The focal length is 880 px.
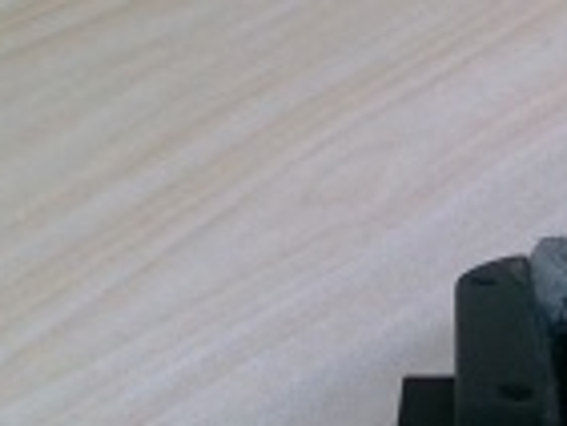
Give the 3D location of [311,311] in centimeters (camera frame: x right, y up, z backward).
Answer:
(0.6, -1.9, -17.0)

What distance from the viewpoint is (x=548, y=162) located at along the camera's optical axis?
17.4cm

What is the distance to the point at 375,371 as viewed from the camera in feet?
0.53

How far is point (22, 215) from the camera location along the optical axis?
0.637 ft

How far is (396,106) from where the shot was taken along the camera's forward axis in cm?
18.8

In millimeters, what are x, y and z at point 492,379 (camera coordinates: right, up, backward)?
(21, -16, -83)

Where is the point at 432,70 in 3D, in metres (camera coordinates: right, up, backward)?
(0.033, 0.031, -0.190)

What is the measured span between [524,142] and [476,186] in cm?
1.5

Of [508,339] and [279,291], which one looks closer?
[508,339]

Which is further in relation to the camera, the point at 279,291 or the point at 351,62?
the point at 351,62

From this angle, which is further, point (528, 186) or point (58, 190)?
point (58, 190)

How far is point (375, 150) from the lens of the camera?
18.4 cm

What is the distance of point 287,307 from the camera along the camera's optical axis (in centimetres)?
17.1

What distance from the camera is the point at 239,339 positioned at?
0.17 m

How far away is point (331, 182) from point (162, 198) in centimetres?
3.5

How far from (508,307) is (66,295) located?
10.7 cm

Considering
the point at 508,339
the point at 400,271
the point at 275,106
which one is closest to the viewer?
the point at 508,339

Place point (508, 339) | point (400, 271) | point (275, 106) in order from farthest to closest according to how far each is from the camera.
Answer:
point (275, 106), point (400, 271), point (508, 339)

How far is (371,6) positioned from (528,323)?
0.12 m

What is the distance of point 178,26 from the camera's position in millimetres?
210

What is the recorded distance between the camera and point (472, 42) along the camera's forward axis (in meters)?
0.19

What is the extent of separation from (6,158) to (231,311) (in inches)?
2.48
